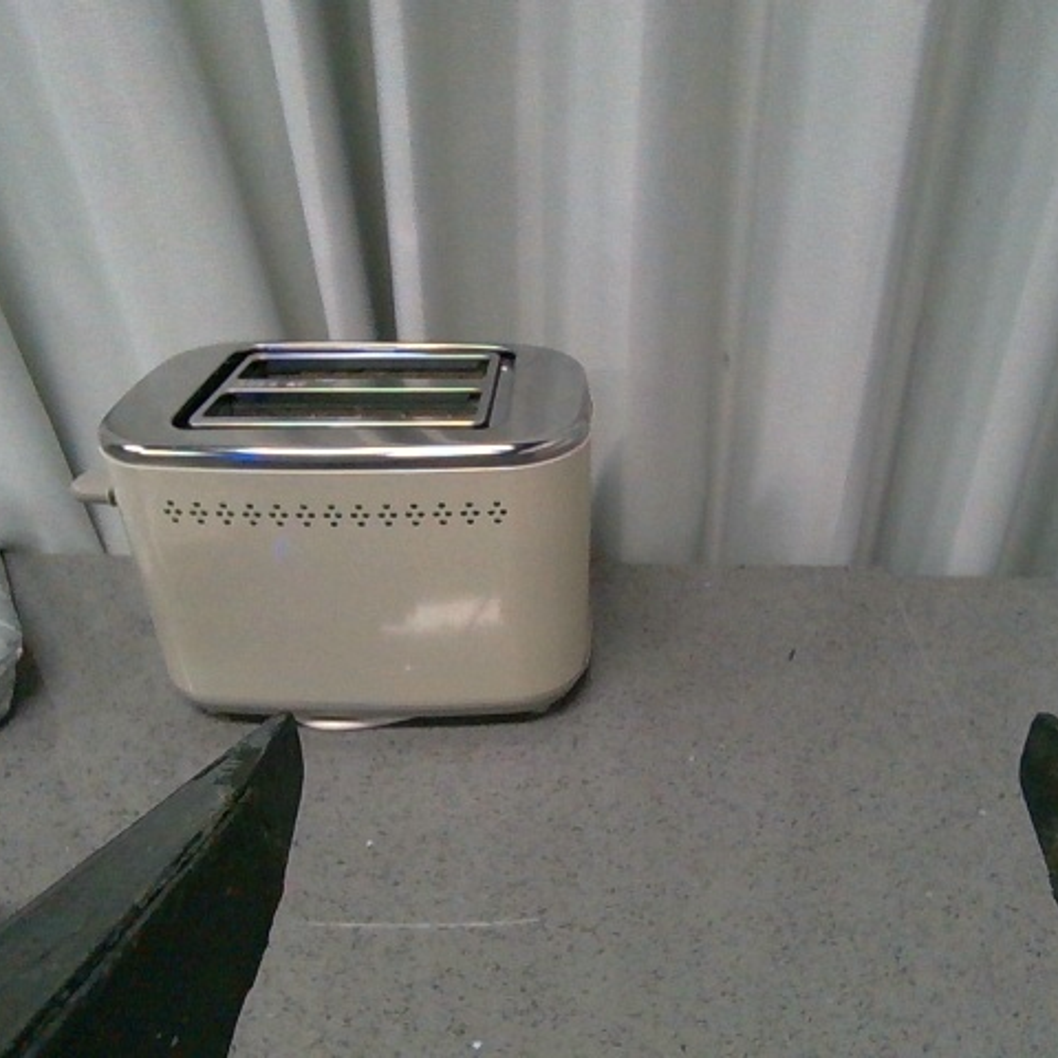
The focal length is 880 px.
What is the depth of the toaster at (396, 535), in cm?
44.9
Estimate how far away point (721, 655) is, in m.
0.565
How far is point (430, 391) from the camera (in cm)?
46.4
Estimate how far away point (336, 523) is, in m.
0.426
